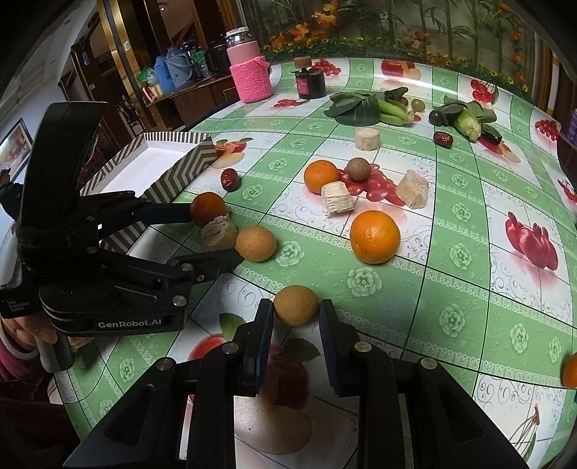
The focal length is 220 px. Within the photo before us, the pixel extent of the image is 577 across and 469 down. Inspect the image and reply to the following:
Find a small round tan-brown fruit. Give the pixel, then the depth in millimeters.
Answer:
(295,305), 112 millimeters

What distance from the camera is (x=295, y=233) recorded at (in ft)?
0.561

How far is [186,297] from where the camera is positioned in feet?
0.335

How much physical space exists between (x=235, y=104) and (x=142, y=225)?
38.8 cm

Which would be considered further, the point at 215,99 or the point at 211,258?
the point at 215,99

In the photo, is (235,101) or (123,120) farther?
(123,120)

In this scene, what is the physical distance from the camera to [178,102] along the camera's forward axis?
121.6 cm

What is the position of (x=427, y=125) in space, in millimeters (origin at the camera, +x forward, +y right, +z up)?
(253, 200, 185)

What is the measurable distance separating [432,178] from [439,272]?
4.25 inches

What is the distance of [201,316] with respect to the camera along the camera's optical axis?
0.459ft

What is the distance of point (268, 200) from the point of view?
19.9cm

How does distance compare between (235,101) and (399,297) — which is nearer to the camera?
(399,297)

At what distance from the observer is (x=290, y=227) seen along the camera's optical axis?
6.91 inches

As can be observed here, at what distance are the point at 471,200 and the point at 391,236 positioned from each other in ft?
0.407

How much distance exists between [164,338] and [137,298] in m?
0.067

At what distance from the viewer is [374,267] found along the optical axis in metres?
0.143

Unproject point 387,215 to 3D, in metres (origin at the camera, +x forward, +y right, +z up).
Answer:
(0.130, 0.059, 0.020)

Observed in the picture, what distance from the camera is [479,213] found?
0.151 metres
